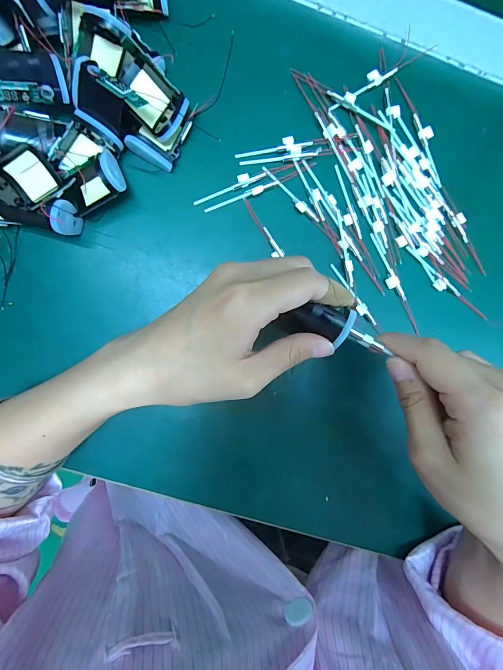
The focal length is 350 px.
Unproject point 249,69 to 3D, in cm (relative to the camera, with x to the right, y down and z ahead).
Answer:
(-0.2, -20.6, 26.8)

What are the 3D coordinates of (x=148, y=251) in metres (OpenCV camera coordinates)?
(-0.079, -0.064, 0.267)

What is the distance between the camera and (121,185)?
240 millimetres

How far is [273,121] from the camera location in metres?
0.270

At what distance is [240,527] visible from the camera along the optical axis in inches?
12.12

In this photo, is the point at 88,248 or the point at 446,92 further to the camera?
the point at 446,92

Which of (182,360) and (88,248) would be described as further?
(88,248)

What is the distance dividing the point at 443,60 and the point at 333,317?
250 millimetres

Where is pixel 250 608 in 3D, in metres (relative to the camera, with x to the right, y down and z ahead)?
(0.000, 0.188, 0.238)

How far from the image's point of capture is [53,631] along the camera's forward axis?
220 mm

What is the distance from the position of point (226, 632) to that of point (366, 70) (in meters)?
0.409

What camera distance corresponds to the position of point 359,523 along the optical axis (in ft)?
0.965

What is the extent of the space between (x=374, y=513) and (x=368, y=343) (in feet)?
0.589

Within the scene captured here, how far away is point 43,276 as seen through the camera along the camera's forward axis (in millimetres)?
262

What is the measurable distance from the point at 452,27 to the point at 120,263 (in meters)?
0.320

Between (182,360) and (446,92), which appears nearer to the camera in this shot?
(182,360)

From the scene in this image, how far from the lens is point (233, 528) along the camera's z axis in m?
0.308

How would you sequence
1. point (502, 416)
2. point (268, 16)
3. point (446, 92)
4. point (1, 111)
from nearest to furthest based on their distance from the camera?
point (502, 416) → point (1, 111) → point (268, 16) → point (446, 92)

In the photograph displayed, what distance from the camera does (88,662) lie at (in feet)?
0.646

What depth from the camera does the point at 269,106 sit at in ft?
0.886

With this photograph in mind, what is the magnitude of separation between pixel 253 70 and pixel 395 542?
0.401 metres

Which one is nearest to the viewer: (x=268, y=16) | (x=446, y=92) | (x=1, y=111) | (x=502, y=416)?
(x=502, y=416)

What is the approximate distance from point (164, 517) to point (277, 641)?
0.167m
